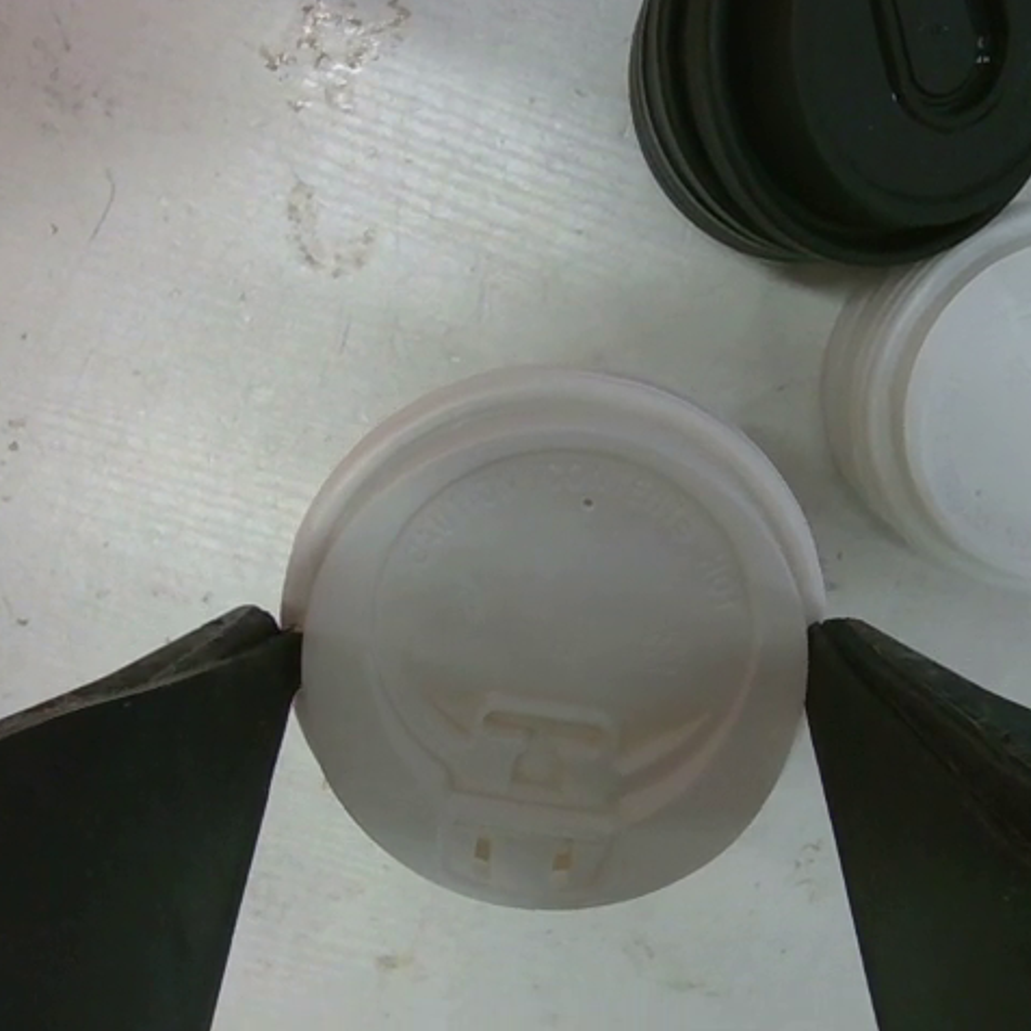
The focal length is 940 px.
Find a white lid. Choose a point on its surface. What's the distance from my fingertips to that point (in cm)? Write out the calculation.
Where the fingertips would meet: at (543, 627), depth ≈ 14.9 cm
White lid: at (553, 590), depth ≈ 14.1 cm
Ahead = object depth − fingertip depth = 14.1 − 14.9 = -0.8 cm
Right of the fingertips ≈ 0.2 cm
Down from the fingertips ≈ -0.6 cm
Straight-line distance = √(ahead² + right² + down²) = √((-0.8)² + 0.2² + (-0.6)²) = 1.0 cm
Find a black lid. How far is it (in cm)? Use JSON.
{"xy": [847, 113], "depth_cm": 17.1}
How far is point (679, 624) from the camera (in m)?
0.143
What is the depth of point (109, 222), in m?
0.240
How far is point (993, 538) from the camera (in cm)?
21.0
